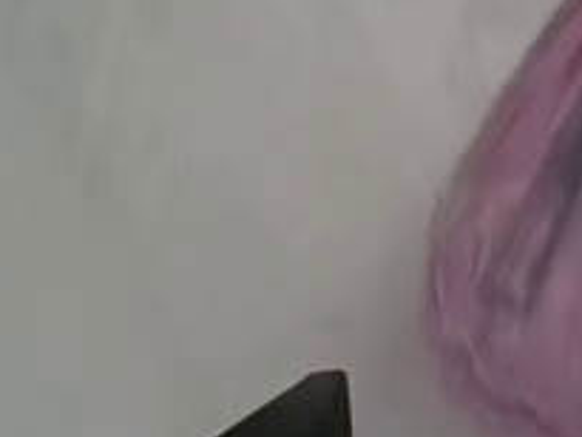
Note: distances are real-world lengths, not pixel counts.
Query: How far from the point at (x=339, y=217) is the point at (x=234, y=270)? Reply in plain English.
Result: The estimated distance from the point at (x=339, y=217) to the point at (x=234, y=270) is 27 mm.
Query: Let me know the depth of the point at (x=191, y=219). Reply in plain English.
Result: Seen from the camera, the point at (x=191, y=219) lies at a depth of 221 mm.
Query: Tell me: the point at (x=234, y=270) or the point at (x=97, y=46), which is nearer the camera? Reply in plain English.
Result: Between the point at (x=234, y=270) and the point at (x=97, y=46), the one closer to the camera is the point at (x=234, y=270).
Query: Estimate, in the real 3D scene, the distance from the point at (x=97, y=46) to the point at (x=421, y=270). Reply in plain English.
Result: Measured in 3D, the distance from the point at (x=97, y=46) to the point at (x=421, y=270) is 106 mm.
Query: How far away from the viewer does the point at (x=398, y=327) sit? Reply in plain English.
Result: Along the camera's viewing axis, the point at (x=398, y=327) is 201 mm out.
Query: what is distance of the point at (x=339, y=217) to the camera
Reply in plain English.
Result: The scene depth at the point at (x=339, y=217) is 218 mm.
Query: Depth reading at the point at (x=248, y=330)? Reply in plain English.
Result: The point at (x=248, y=330) is at a depth of 205 mm.
